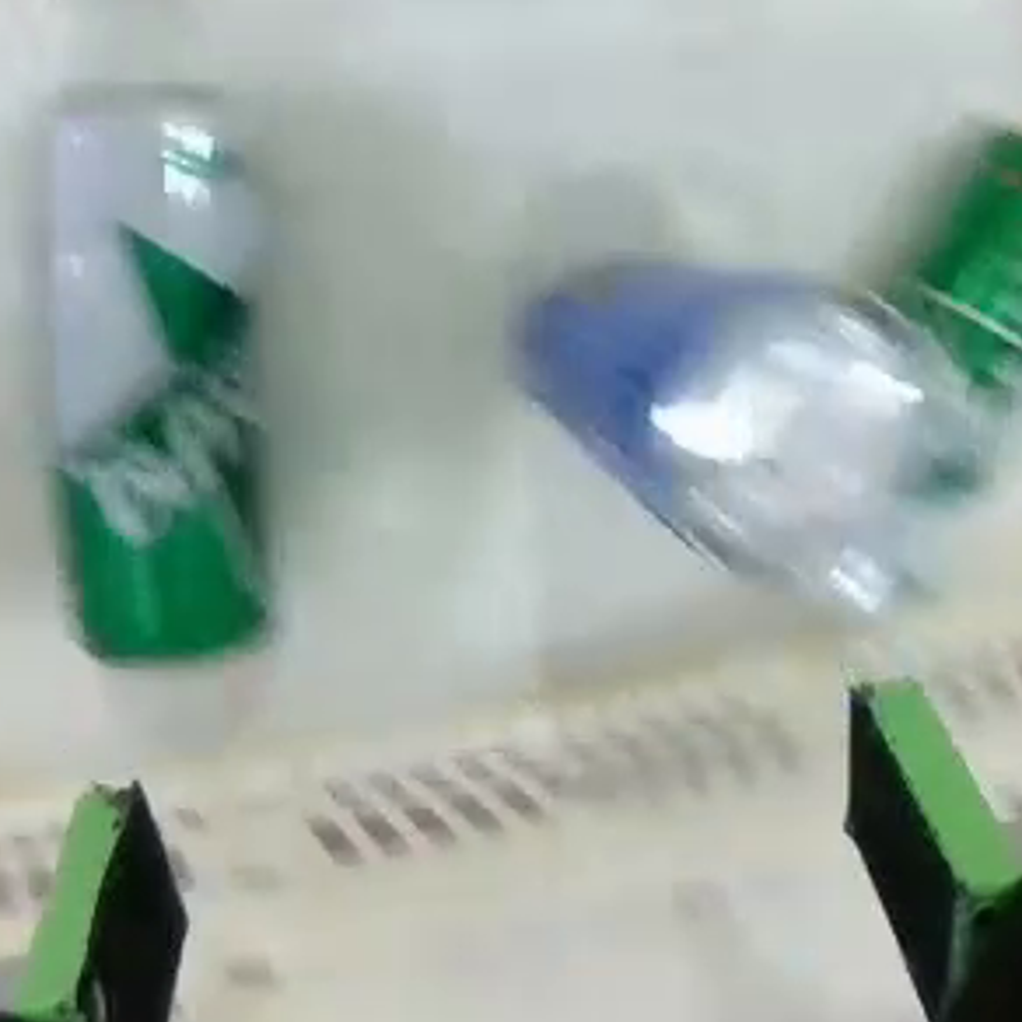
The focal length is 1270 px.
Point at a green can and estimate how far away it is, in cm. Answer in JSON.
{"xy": [1002, 274], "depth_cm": 29.4}
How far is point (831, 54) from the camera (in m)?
0.324
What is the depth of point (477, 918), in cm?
25.1
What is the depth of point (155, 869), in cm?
12.9
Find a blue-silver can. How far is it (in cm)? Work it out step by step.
Location: (771, 411)
Edges: (676, 526), (796, 273)
Apparent span = √((796 - 676)² + (526 - 273)²) = 280 px
Real span ≈ 4.8 cm
Depth = focal length · real span / apparent span = 1270 · 4.8 / 280 = 21.8 cm
